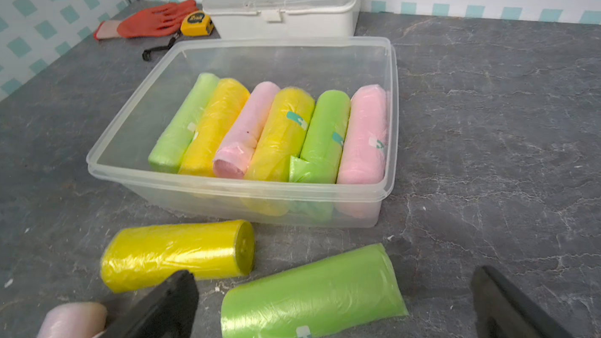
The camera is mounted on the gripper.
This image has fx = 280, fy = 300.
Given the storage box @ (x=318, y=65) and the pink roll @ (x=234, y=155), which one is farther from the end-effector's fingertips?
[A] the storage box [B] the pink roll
[A]
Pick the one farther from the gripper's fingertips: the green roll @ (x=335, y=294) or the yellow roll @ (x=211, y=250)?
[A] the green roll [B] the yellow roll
[B]
